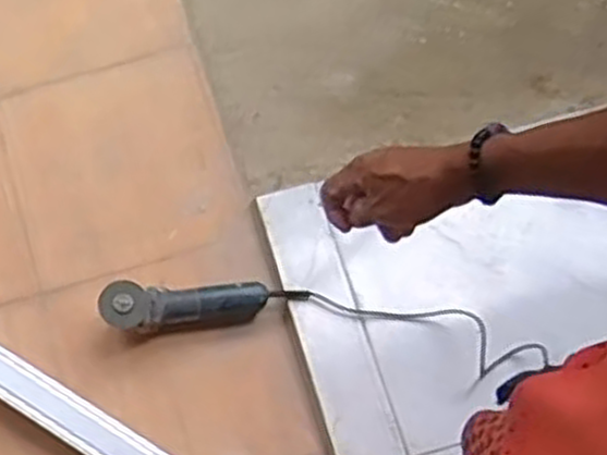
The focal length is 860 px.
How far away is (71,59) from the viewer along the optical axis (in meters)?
1.560

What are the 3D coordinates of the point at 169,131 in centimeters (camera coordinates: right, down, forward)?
(-24.1, -17.2, 154.9)

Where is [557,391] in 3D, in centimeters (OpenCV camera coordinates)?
(12.9, 8.5, 46.1)

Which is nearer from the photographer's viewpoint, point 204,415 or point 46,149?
point 204,415

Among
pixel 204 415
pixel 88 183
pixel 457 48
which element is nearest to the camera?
pixel 204 415

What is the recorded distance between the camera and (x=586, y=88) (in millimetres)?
1614

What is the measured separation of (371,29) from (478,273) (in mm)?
512

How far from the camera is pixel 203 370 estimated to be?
4.491 feet

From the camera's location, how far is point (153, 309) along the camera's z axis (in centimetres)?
134.1

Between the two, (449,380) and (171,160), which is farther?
(171,160)

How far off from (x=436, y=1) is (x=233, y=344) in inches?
29.64

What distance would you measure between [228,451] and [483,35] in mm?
881

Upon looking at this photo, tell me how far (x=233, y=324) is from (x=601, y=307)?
0.572m

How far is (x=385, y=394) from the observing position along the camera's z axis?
4.480 feet

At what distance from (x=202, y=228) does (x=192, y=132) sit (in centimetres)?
18.6

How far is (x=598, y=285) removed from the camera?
1.419 m

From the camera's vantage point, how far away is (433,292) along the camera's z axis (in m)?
1.431

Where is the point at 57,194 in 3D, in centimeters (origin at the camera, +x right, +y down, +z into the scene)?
(-43.1, -6.0, 148.0)

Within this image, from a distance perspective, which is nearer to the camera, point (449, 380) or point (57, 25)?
point (449, 380)

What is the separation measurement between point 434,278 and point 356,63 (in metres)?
0.439

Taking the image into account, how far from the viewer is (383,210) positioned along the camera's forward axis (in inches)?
27.03

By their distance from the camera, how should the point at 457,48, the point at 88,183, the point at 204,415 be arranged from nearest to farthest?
the point at 204,415 → the point at 88,183 → the point at 457,48

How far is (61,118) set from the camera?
152.5 cm
